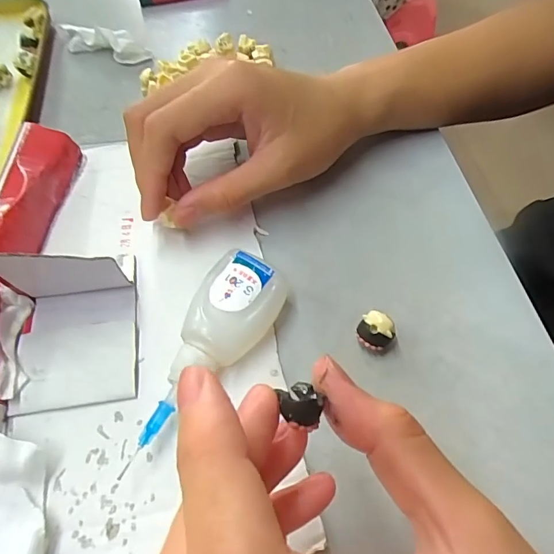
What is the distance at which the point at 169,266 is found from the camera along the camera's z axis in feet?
0.750

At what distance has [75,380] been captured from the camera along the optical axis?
7.47 inches

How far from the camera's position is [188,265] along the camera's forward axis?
0.229 metres

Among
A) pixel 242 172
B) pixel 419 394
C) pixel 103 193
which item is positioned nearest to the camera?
pixel 419 394

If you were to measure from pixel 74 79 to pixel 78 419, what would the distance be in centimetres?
25.8

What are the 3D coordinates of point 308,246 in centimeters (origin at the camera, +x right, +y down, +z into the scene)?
(1.7, -1.6, 24.1)

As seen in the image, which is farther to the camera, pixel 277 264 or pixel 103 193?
pixel 103 193

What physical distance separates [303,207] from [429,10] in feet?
3.432

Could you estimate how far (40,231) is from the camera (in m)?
0.235

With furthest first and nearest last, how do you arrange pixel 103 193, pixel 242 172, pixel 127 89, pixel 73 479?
pixel 127 89 → pixel 103 193 → pixel 242 172 → pixel 73 479

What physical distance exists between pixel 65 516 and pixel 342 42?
0.371 meters

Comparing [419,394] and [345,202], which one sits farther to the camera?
[345,202]

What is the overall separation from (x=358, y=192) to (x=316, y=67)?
166mm

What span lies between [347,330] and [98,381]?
114 millimetres

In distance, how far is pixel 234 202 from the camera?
223 mm

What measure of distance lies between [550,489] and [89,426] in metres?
0.184

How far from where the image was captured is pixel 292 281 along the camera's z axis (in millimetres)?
226

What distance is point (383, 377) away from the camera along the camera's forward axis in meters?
0.198

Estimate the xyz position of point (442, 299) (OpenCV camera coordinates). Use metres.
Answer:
(0.083, 0.011, 0.222)

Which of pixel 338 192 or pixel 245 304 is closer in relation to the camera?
pixel 245 304

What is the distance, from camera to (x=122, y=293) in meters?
0.218

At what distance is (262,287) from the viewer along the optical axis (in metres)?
0.199

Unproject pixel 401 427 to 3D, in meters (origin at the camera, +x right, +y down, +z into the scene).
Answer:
(0.032, 0.039, 0.115)
